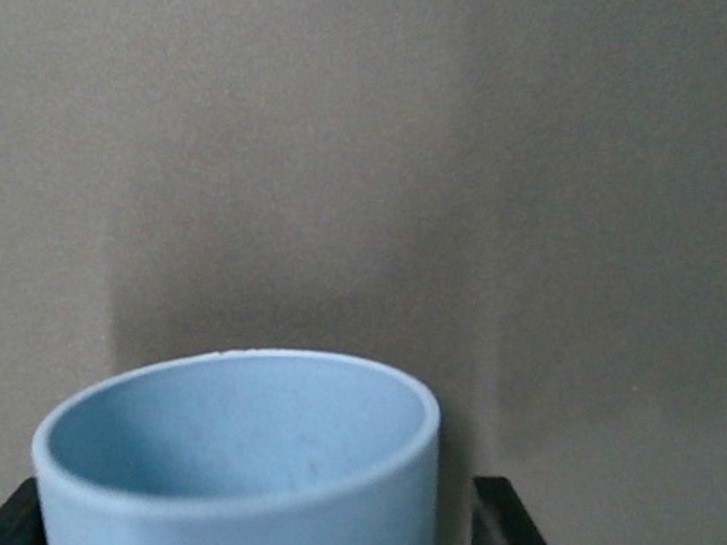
Work out how far the cup at x=243, y=544 is from the camera's viewpoint. Tell me briefly. Somewhere near 106 millimeters.
What's the camera's distance to the surface at x=675, y=331? Answer in a sentence. I'd estimate 173 millimeters.
Is the surface at x=143, y=101 nearer than 400 millimeters to the camera or not? Yep
Is the separation between the surface at x=663, y=448 and the camera under 90 millimeters? Nope
